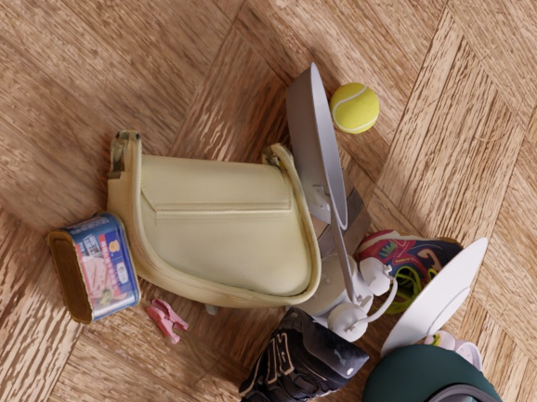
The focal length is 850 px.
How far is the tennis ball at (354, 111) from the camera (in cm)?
111.8
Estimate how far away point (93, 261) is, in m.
0.805
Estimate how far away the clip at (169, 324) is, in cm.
93.3
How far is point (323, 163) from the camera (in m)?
0.945
